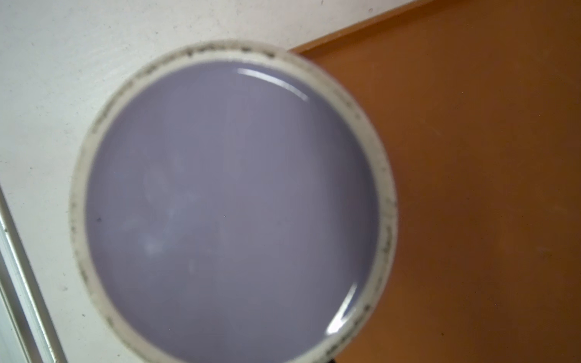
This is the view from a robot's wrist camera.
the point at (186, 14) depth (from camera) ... 13 cm.
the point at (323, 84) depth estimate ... 6 cm.
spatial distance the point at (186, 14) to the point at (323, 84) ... 12 cm.
